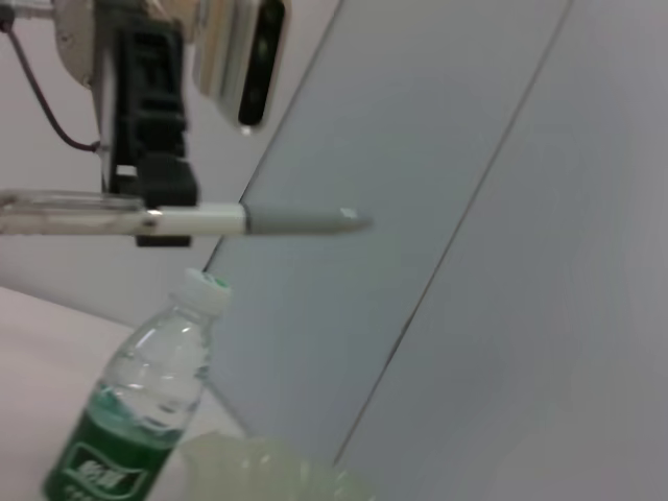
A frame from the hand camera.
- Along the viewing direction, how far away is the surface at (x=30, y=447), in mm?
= 460
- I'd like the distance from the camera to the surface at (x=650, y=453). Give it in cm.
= 41
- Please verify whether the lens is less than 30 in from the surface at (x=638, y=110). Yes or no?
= Yes
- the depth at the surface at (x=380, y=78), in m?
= 0.77
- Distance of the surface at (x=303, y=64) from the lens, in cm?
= 90
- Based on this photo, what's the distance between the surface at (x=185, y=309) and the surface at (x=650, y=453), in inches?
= 12
